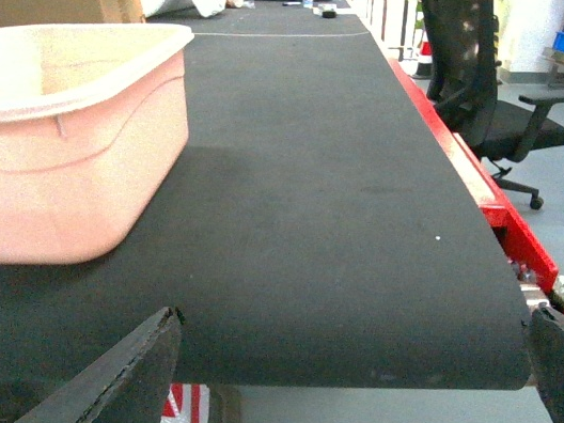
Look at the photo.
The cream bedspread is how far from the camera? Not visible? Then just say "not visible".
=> not visible
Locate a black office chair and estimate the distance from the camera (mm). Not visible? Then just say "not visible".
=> [488, 95], 1543 mm
